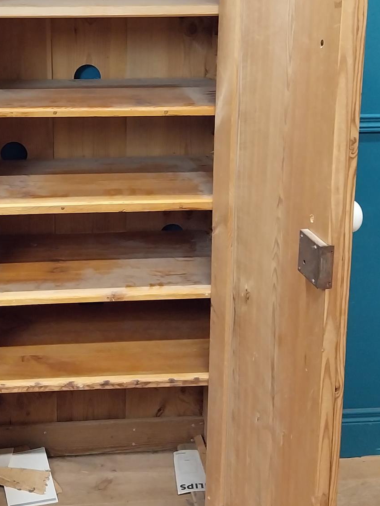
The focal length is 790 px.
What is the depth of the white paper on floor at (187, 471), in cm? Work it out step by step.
Opposite edges: (189, 448), (189, 494)
Physical size ~ 13.2 cm
Size in pixels = 494 - 448 = 46 px
Depth = focal length * physical size / size in pixels = 790 * 13.2 / 46 = 226.7 cm
